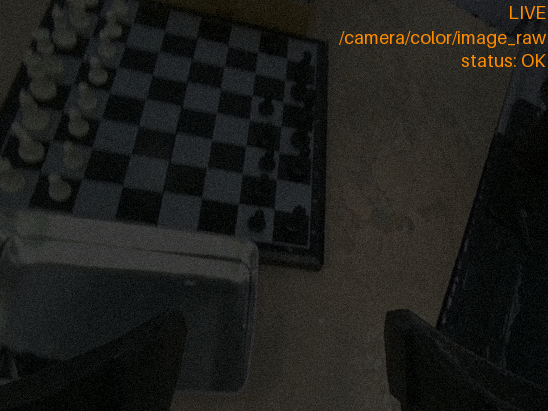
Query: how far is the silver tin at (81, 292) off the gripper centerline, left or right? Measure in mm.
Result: Left: 167 millimetres.
